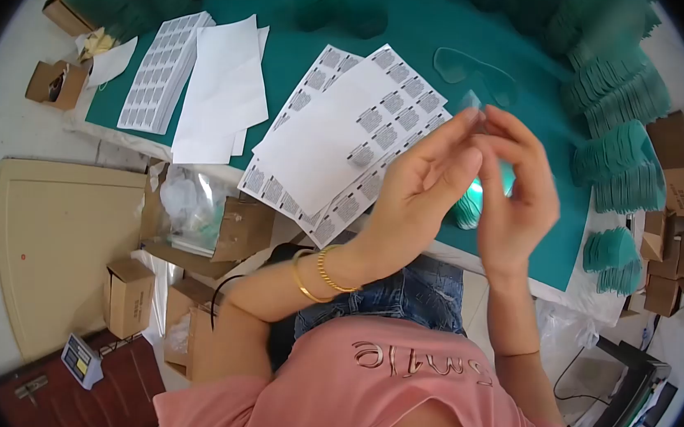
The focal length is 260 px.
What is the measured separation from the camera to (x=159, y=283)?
1037 millimetres

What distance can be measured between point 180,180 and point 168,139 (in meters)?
0.43

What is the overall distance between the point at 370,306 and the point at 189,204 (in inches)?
28.41

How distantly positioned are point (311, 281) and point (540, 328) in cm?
117.8

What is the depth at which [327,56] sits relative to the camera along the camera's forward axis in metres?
0.33

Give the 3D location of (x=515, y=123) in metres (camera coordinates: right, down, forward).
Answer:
(0.128, -0.068, 0.147)

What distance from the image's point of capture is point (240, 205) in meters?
0.71

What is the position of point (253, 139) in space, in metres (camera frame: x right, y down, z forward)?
(-0.133, -0.111, 0.353)

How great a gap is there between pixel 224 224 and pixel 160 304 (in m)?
0.83

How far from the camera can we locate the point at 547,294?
320mm

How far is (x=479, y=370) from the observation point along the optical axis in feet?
0.59

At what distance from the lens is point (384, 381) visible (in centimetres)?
16.5

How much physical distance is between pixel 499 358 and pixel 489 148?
0.30 m

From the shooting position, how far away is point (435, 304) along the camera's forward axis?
423mm

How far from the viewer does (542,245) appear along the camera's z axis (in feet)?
1.05

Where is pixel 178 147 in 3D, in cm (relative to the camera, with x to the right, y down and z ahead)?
(-28.1, -11.7, 36.3)

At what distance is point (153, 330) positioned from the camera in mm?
1040
